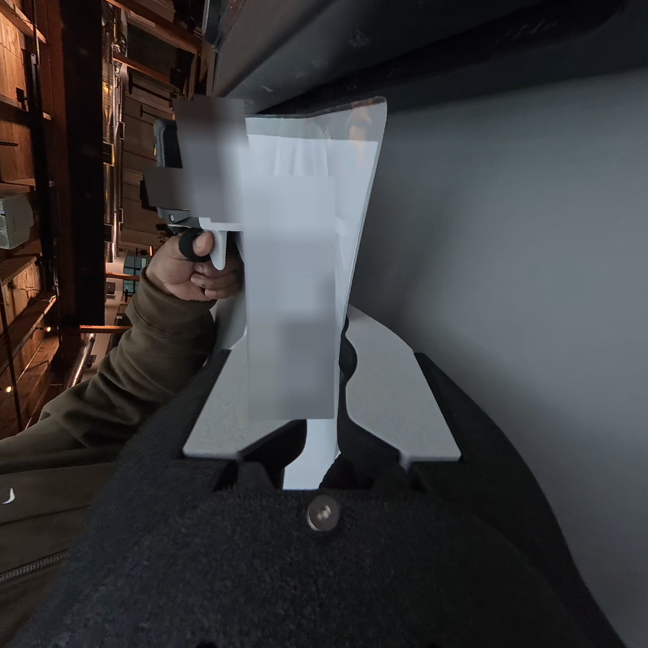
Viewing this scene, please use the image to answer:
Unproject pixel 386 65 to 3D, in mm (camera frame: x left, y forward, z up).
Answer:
(-24, 104, 99)

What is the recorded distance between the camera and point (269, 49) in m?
0.126

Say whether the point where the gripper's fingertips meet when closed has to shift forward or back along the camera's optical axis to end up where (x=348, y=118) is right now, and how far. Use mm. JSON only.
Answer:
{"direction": "back", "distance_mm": 49}

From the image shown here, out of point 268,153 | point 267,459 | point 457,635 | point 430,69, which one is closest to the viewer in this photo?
point 457,635

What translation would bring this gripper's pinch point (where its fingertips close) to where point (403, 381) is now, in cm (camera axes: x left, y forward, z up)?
(-2.5, -6.0, -2.6)

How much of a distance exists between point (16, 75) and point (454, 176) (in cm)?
786.8

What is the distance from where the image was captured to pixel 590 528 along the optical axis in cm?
7.2

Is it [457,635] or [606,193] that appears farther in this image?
[606,193]

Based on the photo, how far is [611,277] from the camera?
2.81 inches

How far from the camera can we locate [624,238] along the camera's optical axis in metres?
0.070

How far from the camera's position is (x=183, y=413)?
72mm

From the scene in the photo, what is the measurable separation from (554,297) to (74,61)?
7915 millimetres

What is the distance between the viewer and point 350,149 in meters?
0.096

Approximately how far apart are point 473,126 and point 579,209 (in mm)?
54

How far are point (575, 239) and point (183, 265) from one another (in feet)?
1.126

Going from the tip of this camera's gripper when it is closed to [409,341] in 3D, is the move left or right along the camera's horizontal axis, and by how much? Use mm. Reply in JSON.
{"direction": "right", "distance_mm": 40}

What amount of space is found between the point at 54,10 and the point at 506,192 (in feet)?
26.369

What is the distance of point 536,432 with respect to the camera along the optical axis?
0.273ft

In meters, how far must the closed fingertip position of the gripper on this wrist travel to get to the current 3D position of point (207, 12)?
0.275

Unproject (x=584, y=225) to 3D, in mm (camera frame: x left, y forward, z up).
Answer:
(-74, 77, 28)

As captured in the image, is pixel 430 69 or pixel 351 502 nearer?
pixel 351 502

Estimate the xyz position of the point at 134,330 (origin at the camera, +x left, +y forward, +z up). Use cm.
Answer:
(27.7, 39.8, -0.9)

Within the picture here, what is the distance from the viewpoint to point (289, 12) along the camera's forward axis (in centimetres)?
10.2

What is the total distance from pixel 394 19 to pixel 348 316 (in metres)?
0.094

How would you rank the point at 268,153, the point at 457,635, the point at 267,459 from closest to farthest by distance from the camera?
the point at 457,635
the point at 267,459
the point at 268,153

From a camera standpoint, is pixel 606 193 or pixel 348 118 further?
pixel 348 118

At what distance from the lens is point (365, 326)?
0.109m
